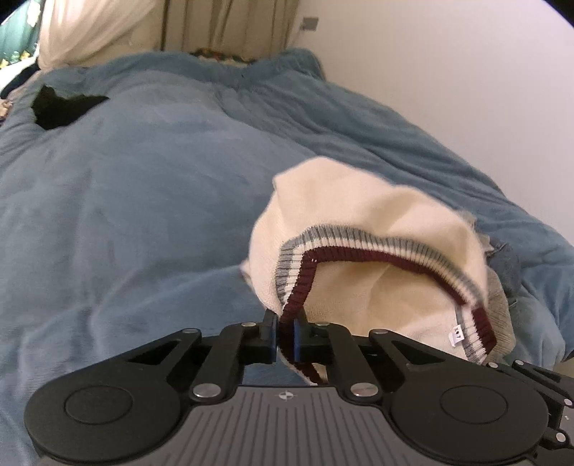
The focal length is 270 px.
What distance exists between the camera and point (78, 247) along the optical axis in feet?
0.723

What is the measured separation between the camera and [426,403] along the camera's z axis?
4.9 cm

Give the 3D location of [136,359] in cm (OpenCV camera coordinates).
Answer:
(-5.0, 3.5, 6.9)

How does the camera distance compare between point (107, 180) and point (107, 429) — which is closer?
point (107, 429)

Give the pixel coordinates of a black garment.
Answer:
(61, 108)

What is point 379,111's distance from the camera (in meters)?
0.722

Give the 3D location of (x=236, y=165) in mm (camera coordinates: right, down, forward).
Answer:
(-74, -111, 327)

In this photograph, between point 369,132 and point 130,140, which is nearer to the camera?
point 130,140

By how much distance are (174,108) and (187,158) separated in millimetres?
244

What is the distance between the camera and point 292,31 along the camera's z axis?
120.1 cm

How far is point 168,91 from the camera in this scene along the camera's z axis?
0.612 meters

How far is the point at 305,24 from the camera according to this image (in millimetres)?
1092

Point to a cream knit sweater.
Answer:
(377, 222)

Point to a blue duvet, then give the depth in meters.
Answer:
(144, 179), 0.291 meters

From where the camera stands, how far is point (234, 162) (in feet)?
1.088

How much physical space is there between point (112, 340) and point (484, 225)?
1.950 ft

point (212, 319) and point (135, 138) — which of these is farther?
point (135, 138)

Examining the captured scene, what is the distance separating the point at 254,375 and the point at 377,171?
544 mm

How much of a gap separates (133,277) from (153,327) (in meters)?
0.058

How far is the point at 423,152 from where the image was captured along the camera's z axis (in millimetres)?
602
